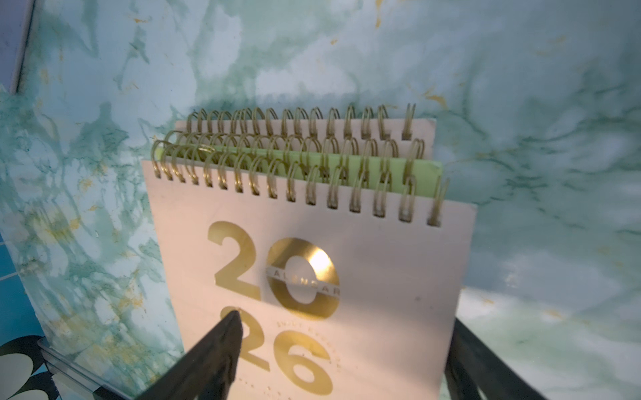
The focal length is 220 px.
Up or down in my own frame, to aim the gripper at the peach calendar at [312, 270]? Up.
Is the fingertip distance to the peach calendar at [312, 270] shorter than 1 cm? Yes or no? No.
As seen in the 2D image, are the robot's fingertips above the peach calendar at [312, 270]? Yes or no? No.
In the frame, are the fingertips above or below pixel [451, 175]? Below.
